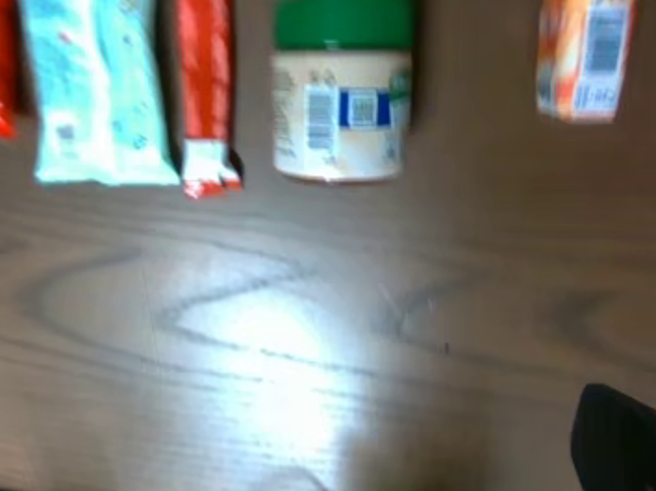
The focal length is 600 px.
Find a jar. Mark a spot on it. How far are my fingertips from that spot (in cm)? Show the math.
Where the fingertips would meet: at (252, 449), depth: about 9.5 cm
Jar: at (343, 28), depth: about 25.6 cm
Forward = object depth - fingertip depth = 25.6 - 9.5 = 16.1 cm
Right of the fingertips: about 3.9 cm
Down from the fingertips: about -12.0 cm
Total distance = sqrt(forward^2 + right^2 + down^2) = sqrt(16.1^2 + 3.9^2 + (-12.0)^2) = 20.5 cm
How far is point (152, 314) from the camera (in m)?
0.388
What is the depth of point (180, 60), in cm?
33.9
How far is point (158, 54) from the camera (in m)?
0.341
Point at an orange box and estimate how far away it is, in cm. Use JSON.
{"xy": [586, 15], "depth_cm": 24.9}
